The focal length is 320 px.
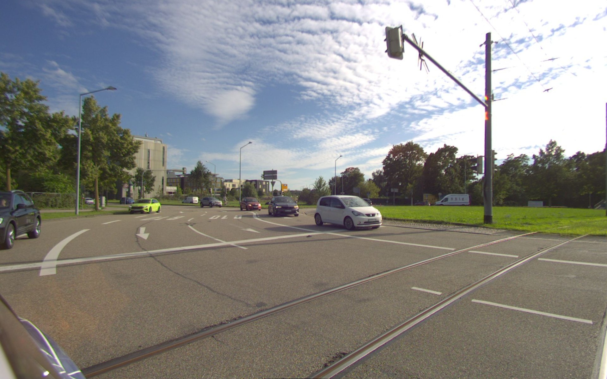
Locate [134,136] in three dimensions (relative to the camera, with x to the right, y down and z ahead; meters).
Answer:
(-17.25, -5.29, 33.10)

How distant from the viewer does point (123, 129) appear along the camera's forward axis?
3008 centimetres

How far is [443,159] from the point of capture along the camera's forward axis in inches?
3122

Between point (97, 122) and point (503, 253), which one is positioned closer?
point (503, 253)

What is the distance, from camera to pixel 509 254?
25.3 ft

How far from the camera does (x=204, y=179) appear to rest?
7916 cm

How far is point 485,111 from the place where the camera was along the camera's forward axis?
47.4ft

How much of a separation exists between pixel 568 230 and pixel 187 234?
48.6 feet

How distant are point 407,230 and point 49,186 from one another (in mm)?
44209

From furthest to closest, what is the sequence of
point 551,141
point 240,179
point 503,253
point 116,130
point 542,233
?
1. point 551,141
2. point 240,179
3. point 116,130
4. point 542,233
5. point 503,253

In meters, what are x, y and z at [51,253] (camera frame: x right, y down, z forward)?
(-6.41, 1.64, 8.16)

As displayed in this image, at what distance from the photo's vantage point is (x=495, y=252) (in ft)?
25.9

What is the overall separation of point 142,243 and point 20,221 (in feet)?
12.2

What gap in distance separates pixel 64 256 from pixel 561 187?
238ft

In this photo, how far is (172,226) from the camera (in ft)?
51.6

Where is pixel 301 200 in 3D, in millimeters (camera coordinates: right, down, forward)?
(650, 2625, 72477)

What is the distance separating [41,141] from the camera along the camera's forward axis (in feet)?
64.0

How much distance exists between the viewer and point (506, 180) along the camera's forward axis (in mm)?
63457

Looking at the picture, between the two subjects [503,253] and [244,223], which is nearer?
[503,253]

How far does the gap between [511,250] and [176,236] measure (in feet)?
34.7

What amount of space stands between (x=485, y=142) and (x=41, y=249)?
55.8 feet

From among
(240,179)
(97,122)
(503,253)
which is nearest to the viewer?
(503,253)

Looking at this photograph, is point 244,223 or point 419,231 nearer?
point 419,231
